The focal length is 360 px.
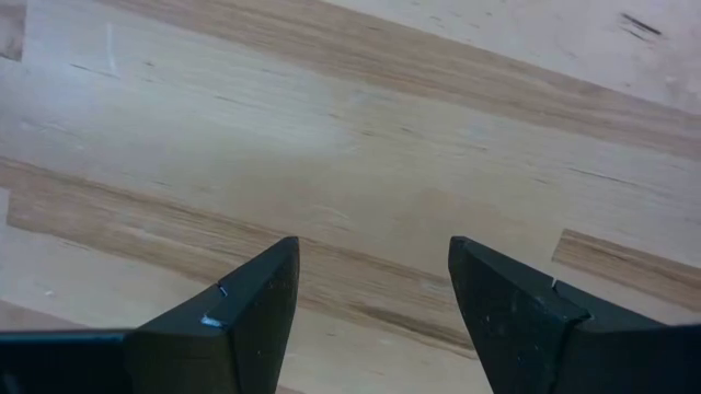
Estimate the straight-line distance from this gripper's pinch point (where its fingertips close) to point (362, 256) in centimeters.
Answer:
1.3

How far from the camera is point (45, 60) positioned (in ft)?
0.376

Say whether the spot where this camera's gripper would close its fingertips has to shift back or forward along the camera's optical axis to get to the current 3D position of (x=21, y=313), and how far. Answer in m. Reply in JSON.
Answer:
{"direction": "forward", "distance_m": 0.024}

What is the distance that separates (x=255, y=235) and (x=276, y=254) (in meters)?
0.033

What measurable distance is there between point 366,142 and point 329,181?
1.7 cm

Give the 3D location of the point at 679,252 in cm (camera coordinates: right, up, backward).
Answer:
(10.7, -1.8, -11.4)

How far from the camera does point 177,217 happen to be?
0.400ft

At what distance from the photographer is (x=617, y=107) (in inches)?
4.21

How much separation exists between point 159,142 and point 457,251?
10.0 centimetres

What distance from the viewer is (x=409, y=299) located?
0.402ft

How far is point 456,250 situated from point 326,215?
4.3 centimetres

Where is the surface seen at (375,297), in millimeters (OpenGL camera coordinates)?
(9, -35, -123)

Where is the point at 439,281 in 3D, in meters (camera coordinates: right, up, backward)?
(0.031, -0.029, -0.121)

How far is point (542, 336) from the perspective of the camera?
0.065m

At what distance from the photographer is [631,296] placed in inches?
4.63

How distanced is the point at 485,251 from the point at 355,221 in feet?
0.139

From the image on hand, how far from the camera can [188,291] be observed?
0.127 m

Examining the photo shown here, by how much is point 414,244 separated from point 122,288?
106 millimetres

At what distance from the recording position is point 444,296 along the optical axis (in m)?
0.122

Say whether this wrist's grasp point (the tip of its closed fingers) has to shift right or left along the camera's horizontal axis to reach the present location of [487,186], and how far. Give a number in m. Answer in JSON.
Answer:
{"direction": "right", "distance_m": 0.034}

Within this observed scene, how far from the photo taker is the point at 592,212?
0.371 feet

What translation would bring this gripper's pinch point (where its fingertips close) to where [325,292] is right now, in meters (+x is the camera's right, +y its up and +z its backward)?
(-0.019, -0.015, -0.015)
